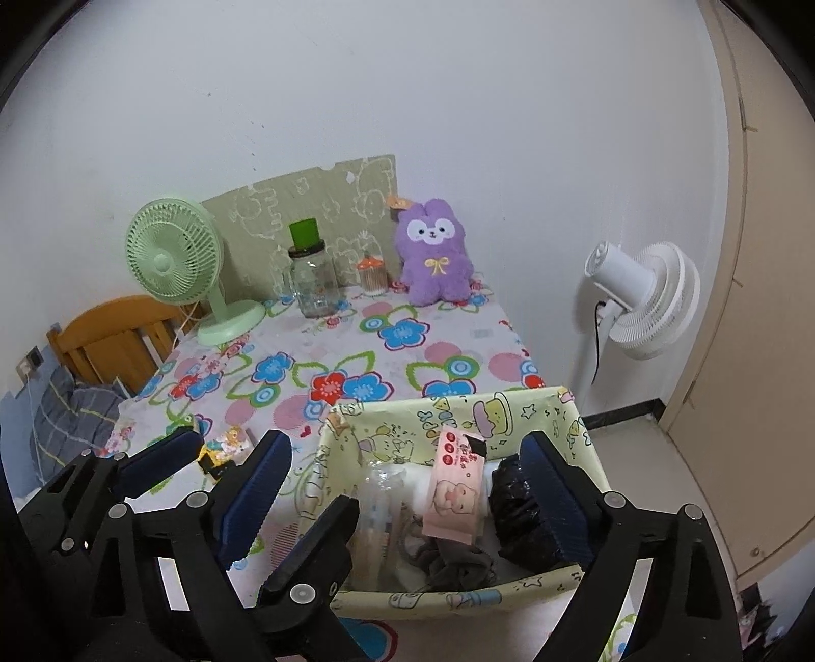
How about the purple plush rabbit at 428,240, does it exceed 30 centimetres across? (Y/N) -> N
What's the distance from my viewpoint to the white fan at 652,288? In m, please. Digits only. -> 0.502
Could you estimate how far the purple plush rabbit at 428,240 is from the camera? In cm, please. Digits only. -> 54.9
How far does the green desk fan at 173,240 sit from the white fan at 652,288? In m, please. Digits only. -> 0.914
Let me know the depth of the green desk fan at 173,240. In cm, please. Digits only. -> 39.5
